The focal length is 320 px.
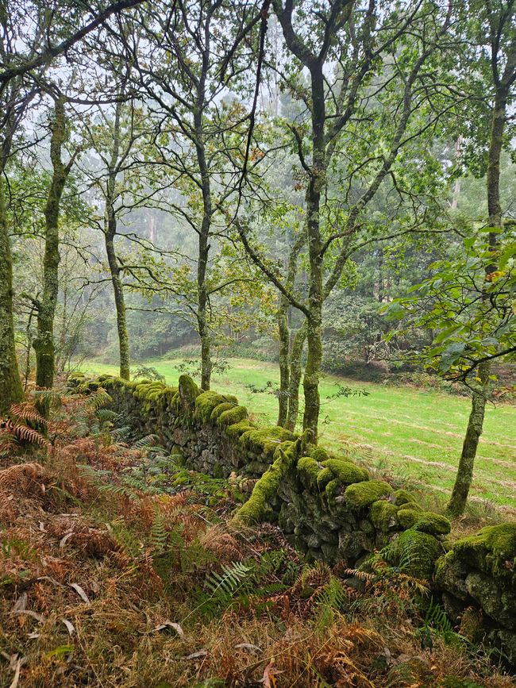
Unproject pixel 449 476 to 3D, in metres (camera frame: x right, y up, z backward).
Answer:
(4.84, -3.35, -7.96)

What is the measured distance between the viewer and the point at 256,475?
4.74 meters

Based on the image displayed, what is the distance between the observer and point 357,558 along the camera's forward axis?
3025mm

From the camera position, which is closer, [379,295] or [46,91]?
[46,91]

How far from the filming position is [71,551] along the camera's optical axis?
7.65 ft

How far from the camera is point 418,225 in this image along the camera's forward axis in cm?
621

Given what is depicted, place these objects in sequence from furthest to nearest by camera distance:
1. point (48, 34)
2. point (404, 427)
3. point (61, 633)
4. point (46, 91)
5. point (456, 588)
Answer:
point (404, 427), point (46, 91), point (48, 34), point (456, 588), point (61, 633)

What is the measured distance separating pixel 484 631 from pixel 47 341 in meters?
5.56

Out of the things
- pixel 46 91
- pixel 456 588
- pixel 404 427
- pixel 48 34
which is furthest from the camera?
pixel 404 427

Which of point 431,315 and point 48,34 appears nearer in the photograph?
point 431,315

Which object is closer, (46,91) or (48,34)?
(48,34)

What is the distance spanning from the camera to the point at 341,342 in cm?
2169

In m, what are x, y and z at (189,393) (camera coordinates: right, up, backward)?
(-1.50, -1.09, -6.89)

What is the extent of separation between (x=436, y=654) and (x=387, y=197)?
2220 centimetres

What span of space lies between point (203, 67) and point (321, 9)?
2519 millimetres

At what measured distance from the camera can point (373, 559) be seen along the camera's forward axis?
2.59 meters

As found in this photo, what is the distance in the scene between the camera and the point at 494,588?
6.34 ft

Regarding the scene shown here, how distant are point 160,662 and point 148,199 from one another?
33.7 ft

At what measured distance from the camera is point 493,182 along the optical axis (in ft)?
16.9

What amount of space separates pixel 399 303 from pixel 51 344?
482 centimetres

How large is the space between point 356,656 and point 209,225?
7.38 meters

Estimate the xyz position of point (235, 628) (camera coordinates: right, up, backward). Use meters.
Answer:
(-0.15, -1.87, -2.06)

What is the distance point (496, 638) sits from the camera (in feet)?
6.21
